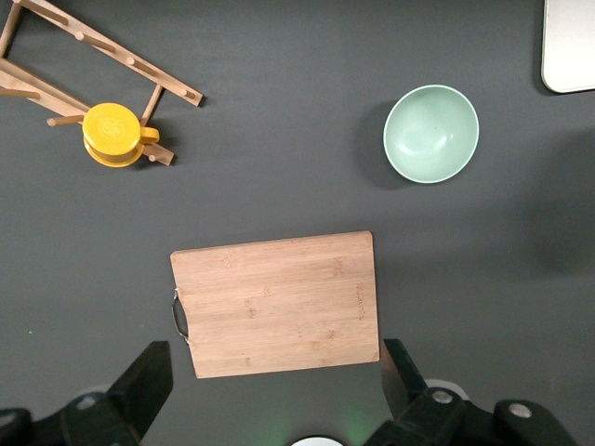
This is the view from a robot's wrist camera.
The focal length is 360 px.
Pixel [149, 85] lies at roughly 0.54 metres from the camera.
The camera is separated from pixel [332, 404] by 0.67 metres.
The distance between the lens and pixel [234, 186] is 0.58 metres.
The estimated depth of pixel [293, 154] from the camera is 0.56 metres.
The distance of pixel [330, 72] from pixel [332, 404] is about 0.58 metres.
